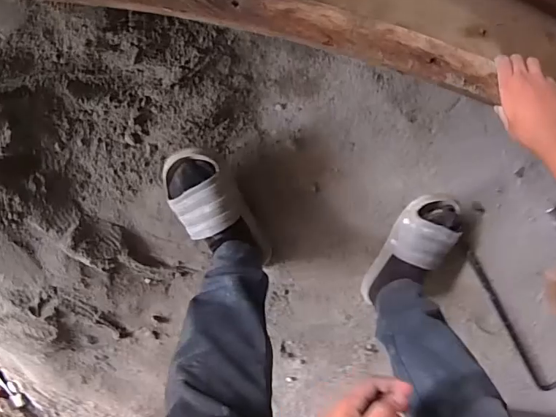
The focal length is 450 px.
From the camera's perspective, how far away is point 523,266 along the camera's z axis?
2.776ft

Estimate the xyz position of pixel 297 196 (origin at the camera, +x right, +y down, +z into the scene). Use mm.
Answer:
(36, -22, 810)

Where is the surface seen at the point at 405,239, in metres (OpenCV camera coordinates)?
(0.219, 0.053, 0.751)

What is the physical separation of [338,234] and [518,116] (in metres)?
0.453

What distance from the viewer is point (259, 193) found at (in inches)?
31.98

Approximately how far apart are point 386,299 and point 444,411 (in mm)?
276

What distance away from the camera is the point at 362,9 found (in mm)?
530

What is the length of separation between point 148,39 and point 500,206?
71.4 cm

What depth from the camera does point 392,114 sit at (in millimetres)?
746

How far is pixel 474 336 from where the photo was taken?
3.044 ft

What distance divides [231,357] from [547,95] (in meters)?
0.487

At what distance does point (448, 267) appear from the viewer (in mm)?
837

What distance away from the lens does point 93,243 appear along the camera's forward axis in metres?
0.767

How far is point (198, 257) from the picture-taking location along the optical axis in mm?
850

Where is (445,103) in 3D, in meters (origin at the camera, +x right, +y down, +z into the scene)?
(0.285, -0.188, 0.732)

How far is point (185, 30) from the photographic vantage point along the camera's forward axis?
68.4 centimetres
